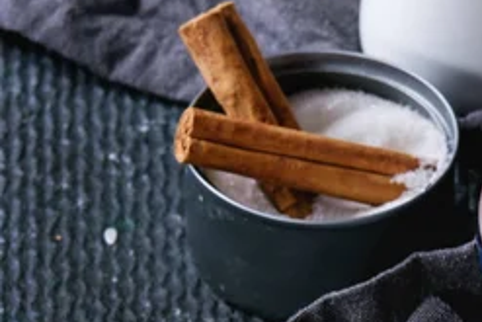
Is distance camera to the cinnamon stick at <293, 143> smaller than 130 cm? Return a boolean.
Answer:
True
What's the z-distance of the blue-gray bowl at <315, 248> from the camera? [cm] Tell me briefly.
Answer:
The camera is 80.5 cm from the blue-gray bowl at <315, 248>.
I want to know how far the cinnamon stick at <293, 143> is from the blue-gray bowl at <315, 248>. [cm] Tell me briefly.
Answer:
I get 3.6 cm.
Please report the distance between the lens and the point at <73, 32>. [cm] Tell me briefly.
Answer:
Somewhere near 91.9 cm.
